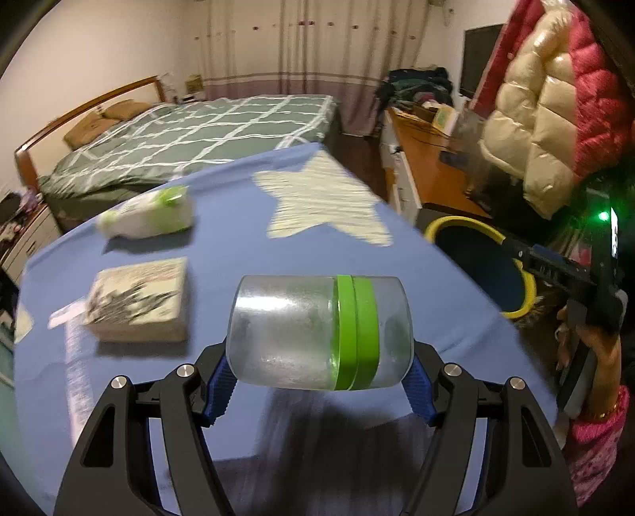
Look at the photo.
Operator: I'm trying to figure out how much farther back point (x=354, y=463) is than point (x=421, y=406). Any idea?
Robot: 6.0cm
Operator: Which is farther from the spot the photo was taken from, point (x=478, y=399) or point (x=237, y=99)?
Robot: point (x=237, y=99)
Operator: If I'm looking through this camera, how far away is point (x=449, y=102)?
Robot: 153.2cm
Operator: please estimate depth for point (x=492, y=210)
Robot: 63.3cm
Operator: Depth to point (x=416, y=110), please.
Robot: 152.8cm
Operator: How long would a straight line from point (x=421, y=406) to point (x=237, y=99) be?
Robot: 240.4cm
